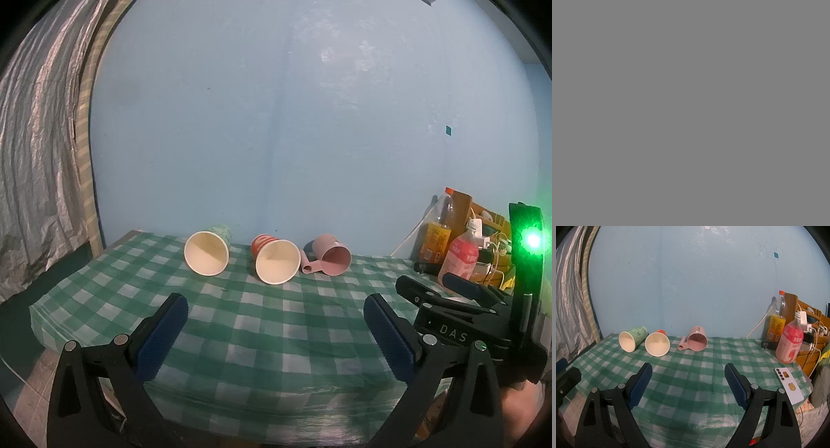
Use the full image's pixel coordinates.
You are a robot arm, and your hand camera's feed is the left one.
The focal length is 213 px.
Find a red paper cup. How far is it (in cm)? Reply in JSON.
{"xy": [277, 259], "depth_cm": 42.9}
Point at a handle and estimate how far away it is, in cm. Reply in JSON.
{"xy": [307, 262], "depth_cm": 46.2}
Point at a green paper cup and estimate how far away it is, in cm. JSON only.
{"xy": [207, 252], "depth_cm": 41.5}
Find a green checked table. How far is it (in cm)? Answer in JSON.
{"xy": [262, 330], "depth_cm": 27.9}
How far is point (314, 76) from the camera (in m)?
0.416
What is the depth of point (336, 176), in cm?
51.4
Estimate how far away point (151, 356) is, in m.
0.064
